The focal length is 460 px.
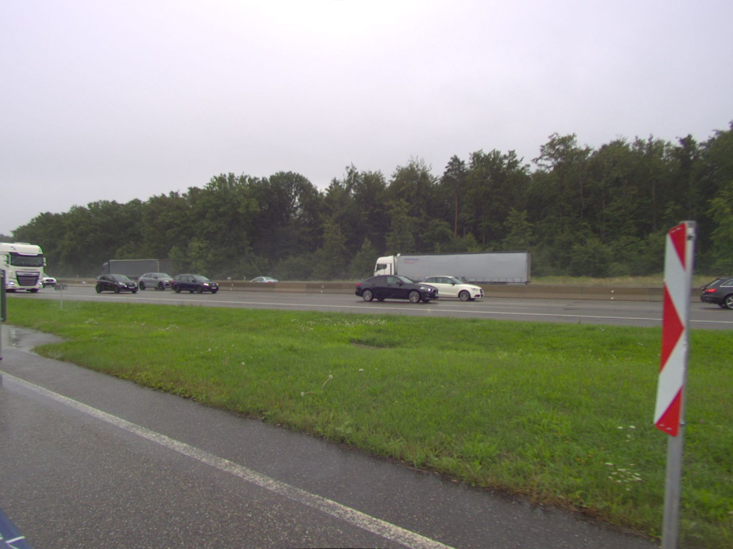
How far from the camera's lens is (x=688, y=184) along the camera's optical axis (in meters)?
75.8

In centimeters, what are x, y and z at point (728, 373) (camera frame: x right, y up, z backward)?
(564, -150, -748)

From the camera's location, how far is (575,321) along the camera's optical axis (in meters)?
12.8

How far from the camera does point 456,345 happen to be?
34.8 feet

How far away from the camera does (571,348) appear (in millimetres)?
9803

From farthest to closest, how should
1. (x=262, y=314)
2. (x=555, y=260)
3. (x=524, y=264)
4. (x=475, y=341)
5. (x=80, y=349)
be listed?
(x=555, y=260)
(x=524, y=264)
(x=262, y=314)
(x=475, y=341)
(x=80, y=349)

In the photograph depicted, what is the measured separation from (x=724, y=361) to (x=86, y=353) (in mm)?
11823

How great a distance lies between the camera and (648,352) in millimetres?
9285

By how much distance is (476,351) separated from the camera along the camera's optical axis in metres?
9.89

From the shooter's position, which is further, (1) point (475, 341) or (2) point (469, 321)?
(2) point (469, 321)

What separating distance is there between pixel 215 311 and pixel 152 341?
7.53 m

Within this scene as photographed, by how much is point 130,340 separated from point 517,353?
871 centimetres

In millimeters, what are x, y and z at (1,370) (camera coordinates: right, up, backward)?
(-6192, -1591, -7416)

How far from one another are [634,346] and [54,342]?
520 inches

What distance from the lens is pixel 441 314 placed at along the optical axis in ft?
53.2

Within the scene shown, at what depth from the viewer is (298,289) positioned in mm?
39623

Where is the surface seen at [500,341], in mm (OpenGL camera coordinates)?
(3070, -1499, -10732)

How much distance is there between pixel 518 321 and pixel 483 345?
2.62 metres

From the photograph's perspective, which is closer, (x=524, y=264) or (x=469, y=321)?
(x=469, y=321)

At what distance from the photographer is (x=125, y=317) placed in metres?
17.4

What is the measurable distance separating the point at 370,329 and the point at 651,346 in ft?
21.1

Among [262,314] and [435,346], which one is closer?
[435,346]

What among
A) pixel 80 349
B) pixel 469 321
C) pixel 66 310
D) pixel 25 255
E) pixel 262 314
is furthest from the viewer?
pixel 25 255
